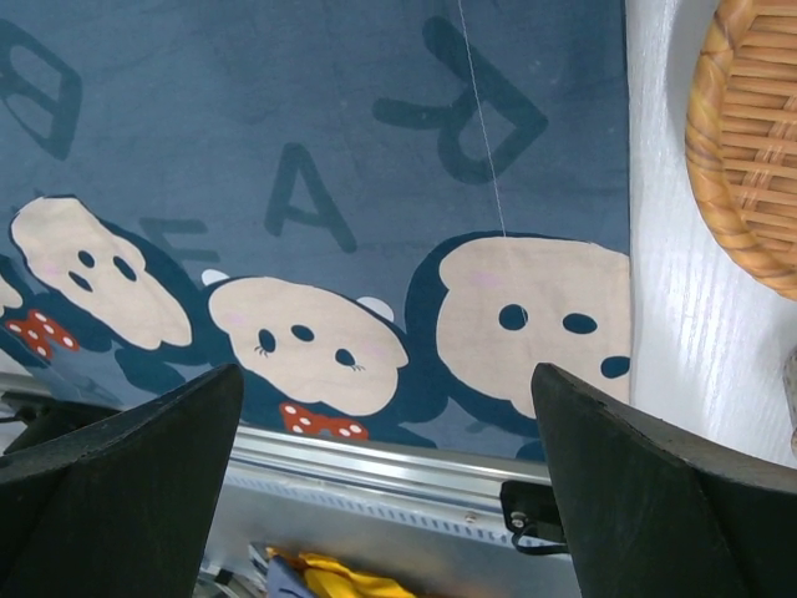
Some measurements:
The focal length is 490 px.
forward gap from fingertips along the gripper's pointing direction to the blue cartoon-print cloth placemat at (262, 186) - 0.117 m
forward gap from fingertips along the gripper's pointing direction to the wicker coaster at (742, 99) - 0.056 m
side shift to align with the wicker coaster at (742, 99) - Right 0.105 m
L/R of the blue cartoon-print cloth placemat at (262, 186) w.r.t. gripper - Left
